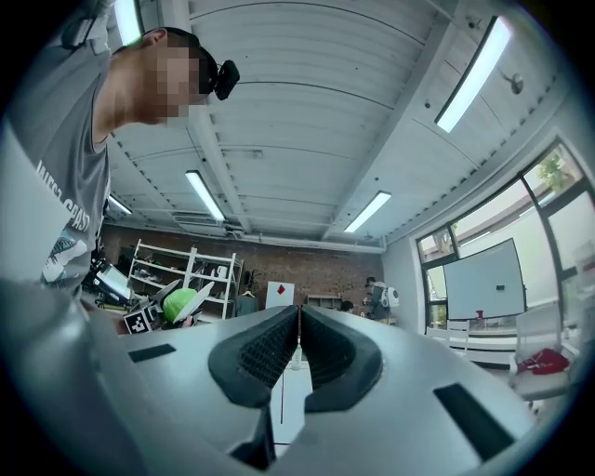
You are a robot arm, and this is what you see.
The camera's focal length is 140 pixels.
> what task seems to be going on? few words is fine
unclear, maybe recording gripper demos
> Which one's further back, the spot at 181,302 or pixel 261,278?
I think pixel 261,278.
> Along the viewing direction, how far away is pixel 245,264?
The camera is 3.3m from pixel 245,264.
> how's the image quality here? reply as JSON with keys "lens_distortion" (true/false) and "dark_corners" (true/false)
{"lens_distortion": true, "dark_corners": true}
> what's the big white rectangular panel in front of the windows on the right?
It looks like a whiteboard.
> Work out whether pixel 390,155 or pixel 250,220 is the more distant one.
Pixel 250,220.
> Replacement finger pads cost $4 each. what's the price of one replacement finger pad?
One replacement finger pad costs $4.
> What depth would a depth sensor at the camera report for pixel 429,234?
Maybe 2.5m.
